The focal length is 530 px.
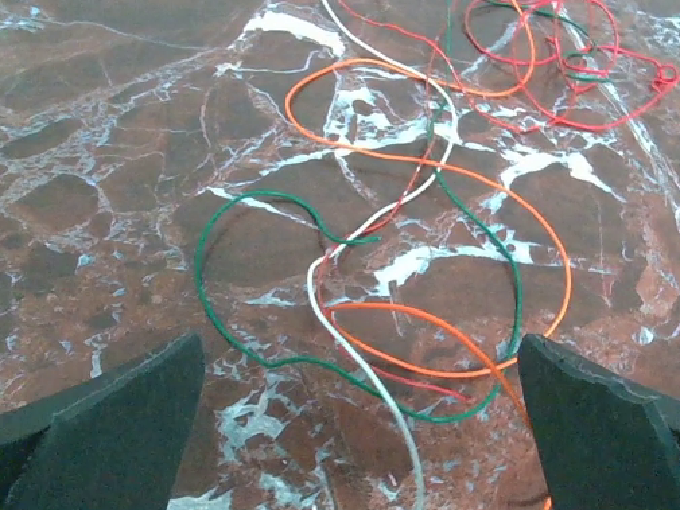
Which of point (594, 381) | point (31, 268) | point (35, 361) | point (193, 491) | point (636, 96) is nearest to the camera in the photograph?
point (594, 381)

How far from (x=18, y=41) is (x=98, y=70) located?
0.166ft

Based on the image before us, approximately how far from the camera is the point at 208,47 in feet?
1.05

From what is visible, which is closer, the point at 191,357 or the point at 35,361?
the point at 191,357

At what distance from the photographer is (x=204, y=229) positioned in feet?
0.82

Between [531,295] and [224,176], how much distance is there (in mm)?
162

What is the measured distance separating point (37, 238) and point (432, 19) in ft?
0.91

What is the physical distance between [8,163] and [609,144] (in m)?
0.33

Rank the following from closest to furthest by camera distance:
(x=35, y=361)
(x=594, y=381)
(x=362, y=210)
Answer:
(x=594, y=381) < (x=35, y=361) < (x=362, y=210)

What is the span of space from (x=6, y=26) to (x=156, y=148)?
0.13 metres

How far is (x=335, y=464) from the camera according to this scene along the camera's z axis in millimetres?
198

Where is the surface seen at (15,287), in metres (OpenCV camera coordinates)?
(-0.136, 0.014, 0.225)

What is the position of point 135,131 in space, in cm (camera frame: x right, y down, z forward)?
(-10.5, -6.4, 27.9)

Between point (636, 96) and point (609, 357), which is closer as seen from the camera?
point (609, 357)

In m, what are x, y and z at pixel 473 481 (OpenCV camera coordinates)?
(0.052, 0.089, 0.199)

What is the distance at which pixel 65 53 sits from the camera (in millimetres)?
305

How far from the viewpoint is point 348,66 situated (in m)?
0.33

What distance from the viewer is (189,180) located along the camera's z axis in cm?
26.5

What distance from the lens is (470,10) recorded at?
372mm

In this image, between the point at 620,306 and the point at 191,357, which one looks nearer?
the point at 191,357

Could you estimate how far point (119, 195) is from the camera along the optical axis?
256mm

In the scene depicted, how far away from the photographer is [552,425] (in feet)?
0.39

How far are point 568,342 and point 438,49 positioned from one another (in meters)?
0.21
